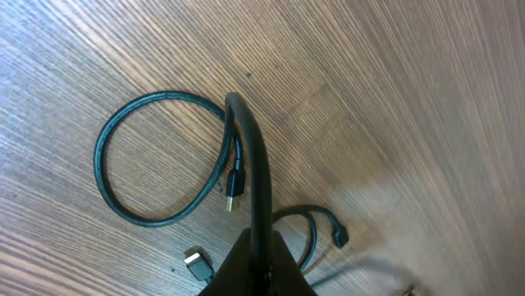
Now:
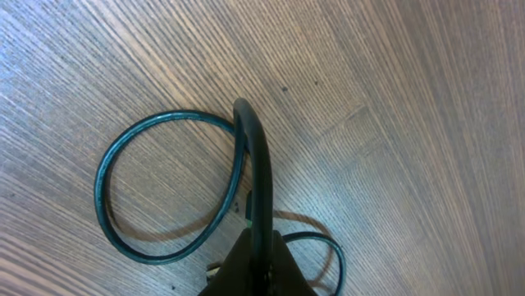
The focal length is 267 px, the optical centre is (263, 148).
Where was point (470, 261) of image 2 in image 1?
[449, 219]
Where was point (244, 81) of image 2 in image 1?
[210, 71]
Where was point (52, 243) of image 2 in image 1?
[56, 238]
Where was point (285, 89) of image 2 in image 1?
[248, 74]
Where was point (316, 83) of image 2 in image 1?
[276, 66]
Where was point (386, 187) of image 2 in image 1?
[357, 155]
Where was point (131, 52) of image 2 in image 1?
[106, 55]
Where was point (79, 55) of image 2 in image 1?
[60, 63]
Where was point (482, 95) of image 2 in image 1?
[431, 62]
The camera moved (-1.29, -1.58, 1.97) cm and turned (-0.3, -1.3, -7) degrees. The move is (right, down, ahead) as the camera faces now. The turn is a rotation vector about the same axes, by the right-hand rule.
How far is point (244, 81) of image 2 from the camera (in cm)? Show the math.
In image 1: (210, 71)
Lens distortion: small
Without the rotation = (210, 71) rotated by (0.3, 1.3, 7) degrees = (226, 64)
Shift in x = 226 - 244 = -18 px
Pixels from centre = 226 - 263 = -37 px
Depth = (focal length · move right - pixels from centre · move ahead) / shift = (267 · (-1.29) - (-37) · 1.97) / (-18) = (-344.43 - (-72.89)) / (-18) = -271.54 / (-18) = 15.1 cm
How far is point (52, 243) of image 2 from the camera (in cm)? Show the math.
In image 1: (56, 238)
Lens distortion: small
Without the rotation = (56, 238) rotated by (0.3, 1.3, 7) degrees = (57, 210)
Shift in y = 210 - 243 = -33 px
Pixels from centre = 210 - 148 = 62 px
Depth = (focal length · move down - pixels from centre · move ahead) / shift = (267 · (-1.58) - 62 · 1.97) / (-33) = (-421.86 - 122.14) / (-33) = -544 / (-33) = 16.5 cm
